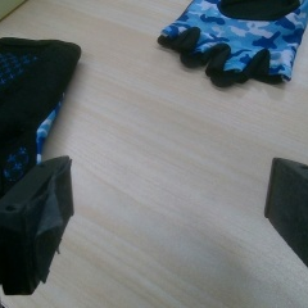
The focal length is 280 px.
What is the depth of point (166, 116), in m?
0.169
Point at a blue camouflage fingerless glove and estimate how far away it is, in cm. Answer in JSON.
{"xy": [245, 38], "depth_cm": 18.5}
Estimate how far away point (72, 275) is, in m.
0.125
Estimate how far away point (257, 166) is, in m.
0.146
